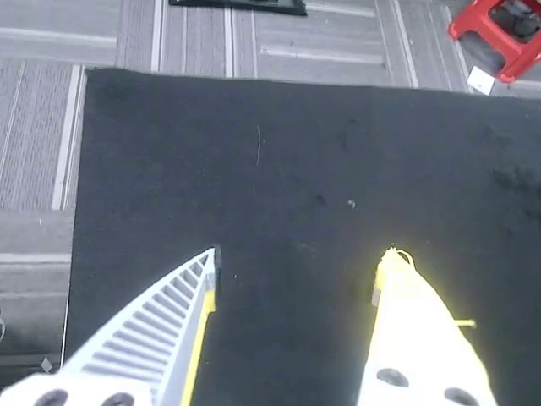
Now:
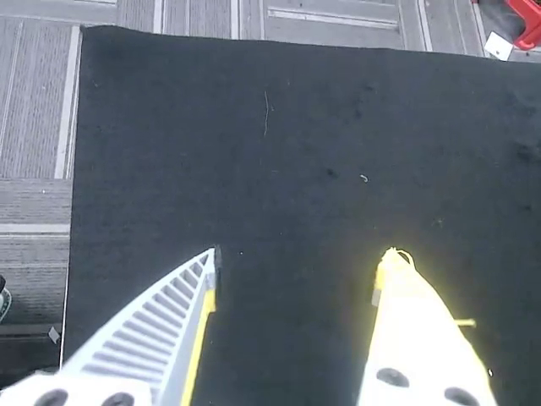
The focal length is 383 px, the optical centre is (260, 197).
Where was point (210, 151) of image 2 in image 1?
[207, 181]
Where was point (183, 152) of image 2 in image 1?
[180, 182]
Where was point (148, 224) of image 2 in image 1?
[146, 251]
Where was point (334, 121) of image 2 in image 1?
[323, 152]
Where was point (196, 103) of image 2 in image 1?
[193, 136]
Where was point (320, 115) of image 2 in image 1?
[310, 146]
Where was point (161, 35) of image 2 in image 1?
[160, 75]
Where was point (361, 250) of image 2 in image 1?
[353, 274]
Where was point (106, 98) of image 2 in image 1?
[109, 132]
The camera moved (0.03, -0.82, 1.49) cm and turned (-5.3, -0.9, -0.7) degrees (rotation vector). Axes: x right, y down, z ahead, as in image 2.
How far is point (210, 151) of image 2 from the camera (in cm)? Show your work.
In image 1: (207, 181)
Lens distortion: small
Corrected for the turn = (207, 181) rotated by (5.3, 0.9, 0.7) degrees = (213, 145)
Parallax in y = 145 - 151 = -6 px, too small to triangulate
Depth: about 33.1 cm
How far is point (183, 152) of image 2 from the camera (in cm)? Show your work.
In image 1: (180, 182)
Lens distortion: small
Corrected for the turn = (180, 182) rotated by (5.3, 0.9, 0.7) degrees = (186, 145)
Parallax in y = 145 - 152 = -7 px, too small to triangulate
Depth: about 32.7 cm
